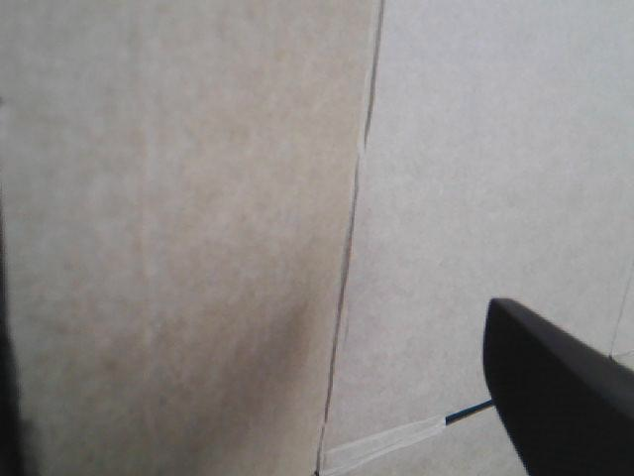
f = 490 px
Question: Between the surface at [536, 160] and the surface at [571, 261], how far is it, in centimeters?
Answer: Approx. 6.0 centimeters.

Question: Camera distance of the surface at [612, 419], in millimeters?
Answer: Approx. 72 millimeters.

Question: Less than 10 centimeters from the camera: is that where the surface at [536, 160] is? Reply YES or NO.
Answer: NO.

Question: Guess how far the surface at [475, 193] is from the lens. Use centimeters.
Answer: Approx. 17.4 centimeters.

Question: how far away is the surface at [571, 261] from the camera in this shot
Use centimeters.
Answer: Approx. 21.8 centimeters.

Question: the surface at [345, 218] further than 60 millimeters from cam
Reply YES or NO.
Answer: YES.

